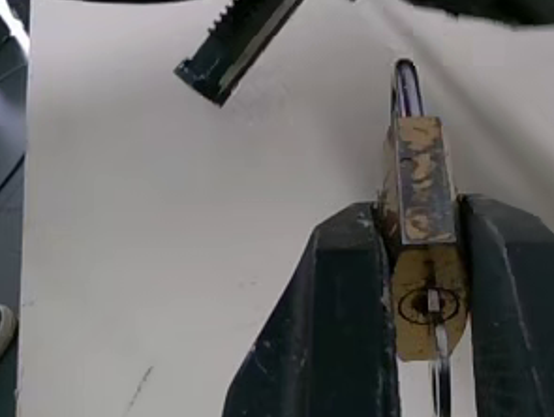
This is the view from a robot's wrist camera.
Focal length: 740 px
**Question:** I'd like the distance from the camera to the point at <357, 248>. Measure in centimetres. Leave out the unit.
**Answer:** 8.0

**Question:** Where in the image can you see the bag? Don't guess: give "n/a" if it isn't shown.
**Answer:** n/a

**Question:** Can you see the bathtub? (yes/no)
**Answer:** no

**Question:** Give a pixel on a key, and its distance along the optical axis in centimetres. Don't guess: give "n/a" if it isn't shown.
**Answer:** <440, 386>, 10.2 centimetres

